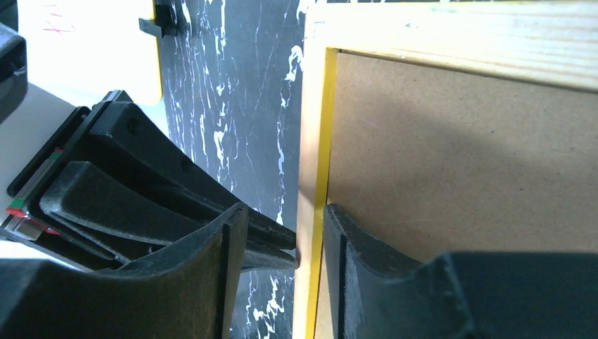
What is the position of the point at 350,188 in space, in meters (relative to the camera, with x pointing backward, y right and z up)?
(-0.136, 0.023, -0.007)

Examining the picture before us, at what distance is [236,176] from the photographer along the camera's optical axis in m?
0.296

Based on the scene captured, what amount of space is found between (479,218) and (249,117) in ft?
0.600

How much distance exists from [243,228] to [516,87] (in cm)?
11.5

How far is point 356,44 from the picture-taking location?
10.7 cm

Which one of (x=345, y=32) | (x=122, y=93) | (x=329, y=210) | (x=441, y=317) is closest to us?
(x=441, y=317)

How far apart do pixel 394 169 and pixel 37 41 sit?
46.4cm

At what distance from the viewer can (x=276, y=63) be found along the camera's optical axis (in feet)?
0.618

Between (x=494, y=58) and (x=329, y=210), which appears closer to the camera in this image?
(x=494, y=58)

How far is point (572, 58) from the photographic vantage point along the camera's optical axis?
0.201 ft

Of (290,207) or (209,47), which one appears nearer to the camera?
(290,207)

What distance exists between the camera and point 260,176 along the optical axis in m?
0.248

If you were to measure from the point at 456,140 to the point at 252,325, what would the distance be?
35.5 centimetres

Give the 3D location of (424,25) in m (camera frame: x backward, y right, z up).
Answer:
(-0.084, 0.035, 0.041)

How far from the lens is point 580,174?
6.9 centimetres

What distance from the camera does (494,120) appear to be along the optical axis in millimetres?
81

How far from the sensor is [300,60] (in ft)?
0.548

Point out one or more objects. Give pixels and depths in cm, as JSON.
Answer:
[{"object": "backing board", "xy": [458, 155], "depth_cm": 9.2}]
